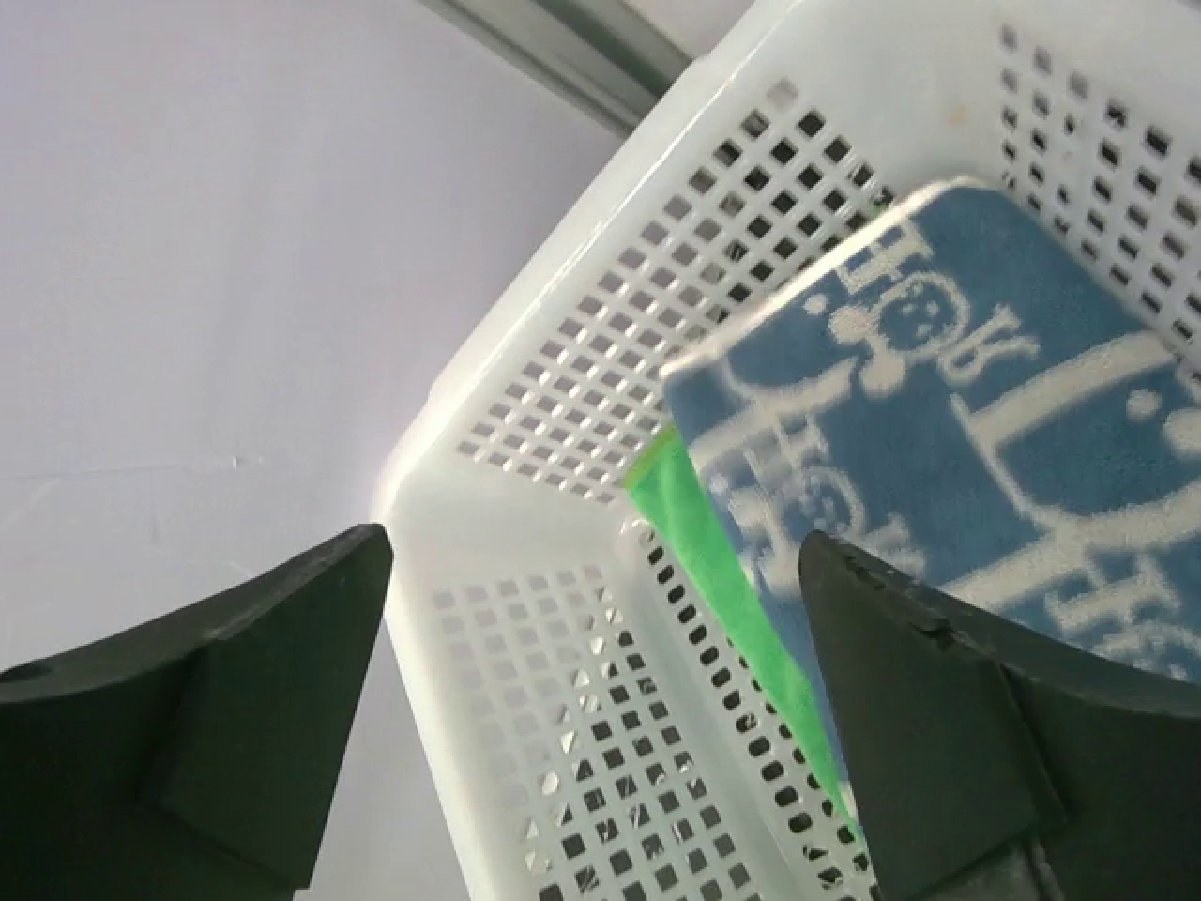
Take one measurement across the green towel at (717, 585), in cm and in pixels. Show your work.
Actual span ≈ 13.4 cm
Opposite edges: (647, 452), (828, 794)
Span in pixels = sqrt((828 - 647)^2 + (794 - 452)^2) = 387 px
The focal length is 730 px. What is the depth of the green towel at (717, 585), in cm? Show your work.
Distance = focal length * actual span / span in pixels = 730 * 13.4 / 387 = 25.3 cm
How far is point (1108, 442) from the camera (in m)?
0.180
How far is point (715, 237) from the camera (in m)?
0.234
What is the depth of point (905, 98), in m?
0.200
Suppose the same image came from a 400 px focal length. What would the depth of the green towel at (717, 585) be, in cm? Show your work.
Distance = focal length * actual span / span in pixels = 400 * 13.4 / 387 = 13.9 cm
